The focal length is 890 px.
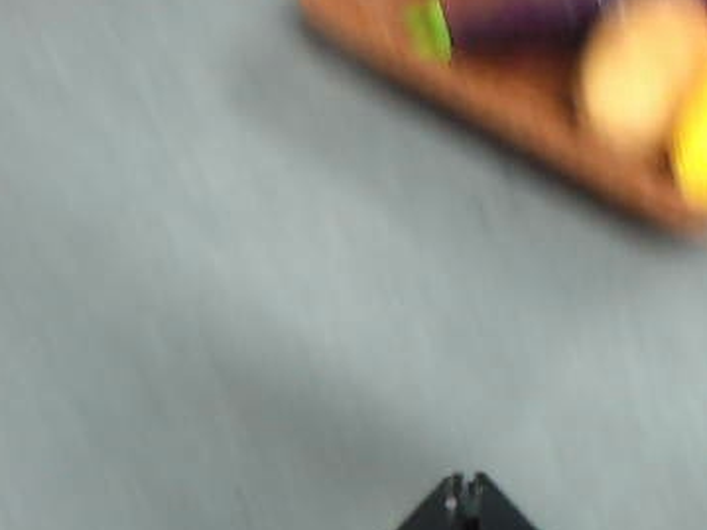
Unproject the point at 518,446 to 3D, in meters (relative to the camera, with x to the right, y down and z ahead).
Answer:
(0.078, 0.086, 0.414)

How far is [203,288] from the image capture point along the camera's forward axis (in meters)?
0.49

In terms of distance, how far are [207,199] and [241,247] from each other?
4.0 centimetres

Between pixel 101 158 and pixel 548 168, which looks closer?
pixel 548 168

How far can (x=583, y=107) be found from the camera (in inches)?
18.05

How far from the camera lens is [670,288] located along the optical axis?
438 mm

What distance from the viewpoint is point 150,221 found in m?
0.53

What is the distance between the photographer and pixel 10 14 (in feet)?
2.09

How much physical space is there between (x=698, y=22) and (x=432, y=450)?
0.26 metres

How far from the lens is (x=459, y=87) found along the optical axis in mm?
462

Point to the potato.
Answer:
(644, 62)

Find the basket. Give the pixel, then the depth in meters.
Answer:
[392, 36], 0.487 meters

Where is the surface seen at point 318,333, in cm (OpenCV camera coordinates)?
(-1.8, 3.6, 46.6)

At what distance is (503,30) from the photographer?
0.51m

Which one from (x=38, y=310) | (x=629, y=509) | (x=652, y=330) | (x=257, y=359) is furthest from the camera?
(x=38, y=310)

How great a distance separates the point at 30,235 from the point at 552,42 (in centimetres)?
31.7

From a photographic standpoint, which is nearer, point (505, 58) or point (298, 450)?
point (298, 450)

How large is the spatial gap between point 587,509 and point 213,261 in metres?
0.24

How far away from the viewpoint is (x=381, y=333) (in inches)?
18.06
